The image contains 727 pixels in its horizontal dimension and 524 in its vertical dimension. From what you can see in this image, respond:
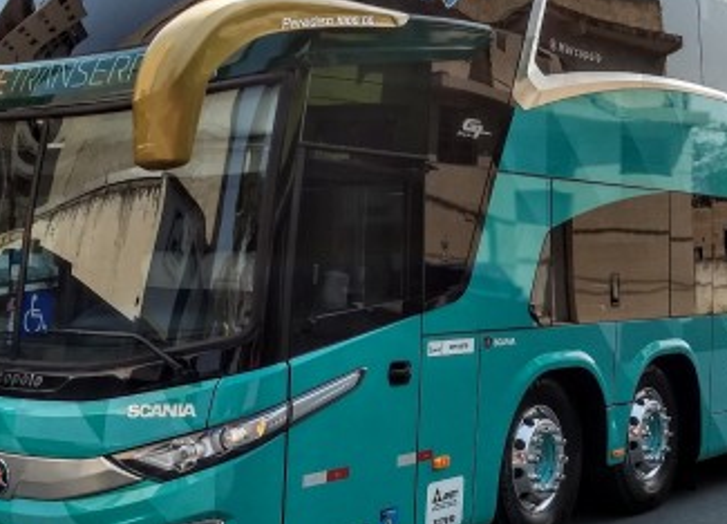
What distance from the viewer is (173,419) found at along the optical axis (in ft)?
16.2

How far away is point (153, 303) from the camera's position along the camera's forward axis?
16.7 ft

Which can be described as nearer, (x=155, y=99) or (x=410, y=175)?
(x=155, y=99)

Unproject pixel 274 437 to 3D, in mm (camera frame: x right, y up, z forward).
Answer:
(-393, -773, 5063)

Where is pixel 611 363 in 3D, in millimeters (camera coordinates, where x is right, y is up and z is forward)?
(1638, -670, 7422)

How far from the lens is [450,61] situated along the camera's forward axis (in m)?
6.06

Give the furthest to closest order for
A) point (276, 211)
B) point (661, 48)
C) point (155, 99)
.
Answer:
point (661, 48), point (276, 211), point (155, 99)

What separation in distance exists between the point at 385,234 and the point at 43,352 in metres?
1.72

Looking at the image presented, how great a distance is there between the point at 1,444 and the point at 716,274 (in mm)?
5544

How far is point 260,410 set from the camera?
16.4 feet

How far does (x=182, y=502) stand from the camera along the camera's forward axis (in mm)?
4925

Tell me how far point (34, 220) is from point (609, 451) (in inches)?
158

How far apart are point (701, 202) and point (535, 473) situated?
272 centimetres

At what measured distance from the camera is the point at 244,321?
5.02m

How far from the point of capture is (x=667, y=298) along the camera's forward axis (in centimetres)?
802

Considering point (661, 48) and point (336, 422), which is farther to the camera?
point (661, 48)

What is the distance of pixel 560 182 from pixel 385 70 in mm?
1713

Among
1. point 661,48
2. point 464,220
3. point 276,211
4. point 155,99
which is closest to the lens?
point 155,99

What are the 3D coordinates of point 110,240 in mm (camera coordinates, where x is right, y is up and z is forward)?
(-1156, 100, 5247)

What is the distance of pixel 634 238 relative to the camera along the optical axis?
25.1 ft

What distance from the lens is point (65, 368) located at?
516 centimetres

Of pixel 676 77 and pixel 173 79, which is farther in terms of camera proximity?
pixel 676 77

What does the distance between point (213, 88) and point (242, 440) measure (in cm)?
160
